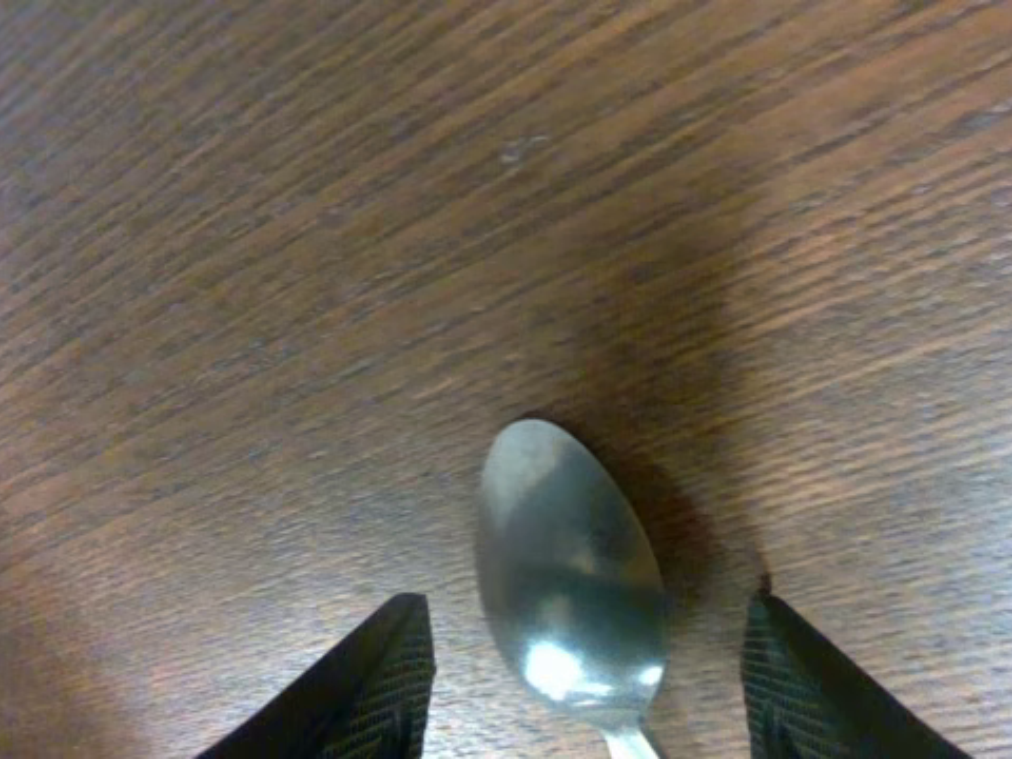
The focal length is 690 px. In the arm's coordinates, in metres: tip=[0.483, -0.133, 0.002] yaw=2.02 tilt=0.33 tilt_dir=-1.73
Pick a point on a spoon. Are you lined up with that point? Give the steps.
Spoon: at (570, 578)
Where the gripper would land: (579, 627)
Error right in the image ~ -0.001 m
Error up in the image ~ 0.006 m
Image right, in the arm's axes = (cos(yaw), sin(yaw)) = (cos(2.02), sin(2.02)) = (-0.434, 0.901)
Image up, in the arm's axes = (-sin(yaw), cos(yaw)) = (-0.901, -0.434)
Move = error right * image right + error up * image up = -0.001 * (-0.434, 0.901) + 0.006 * (-0.901, -0.434) = (-0.005, -0.004) m
Target = tip + move = (0.483, -0.133) + (-0.005, -0.004) = (0.478, -0.137) m
Distance to move = sqrt((-0.005)**2 + (-0.004)**2) = 0.006 m
Lined up (within 0.02 m)? 0.006 < 0.02, so yes
